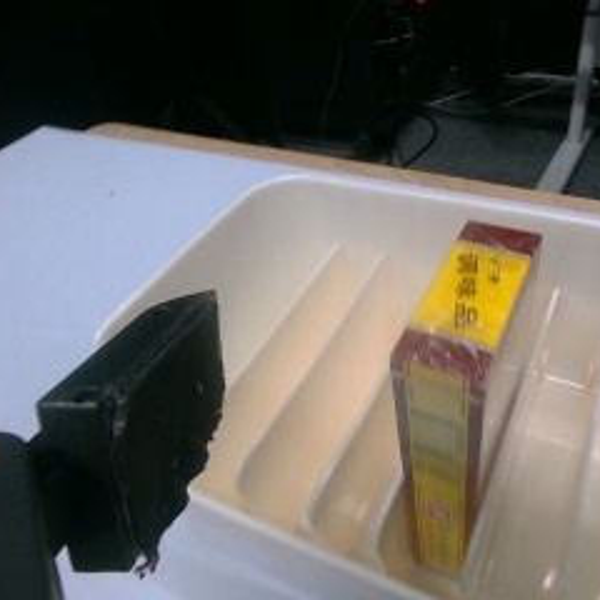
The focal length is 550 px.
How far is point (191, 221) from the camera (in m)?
0.412
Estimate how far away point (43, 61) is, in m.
1.166
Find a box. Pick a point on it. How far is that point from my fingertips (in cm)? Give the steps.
Where the fingertips would meet: at (422, 331), depth ~ 11.2 cm
Box: at (458, 356), depth ~ 12.5 cm
Ahead = object depth - fingertip depth = 12.5 - 11.2 = 1.3 cm
Right of the fingertips ~ 0.9 cm
Down from the fingertips ~ 0.7 cm
Distance = sqrt(ahead**2 + right**2 + down**2) = sqrt(1.3**2 + 0.9**2 + 0.7**2) = 1.7 cm
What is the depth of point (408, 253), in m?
0.254
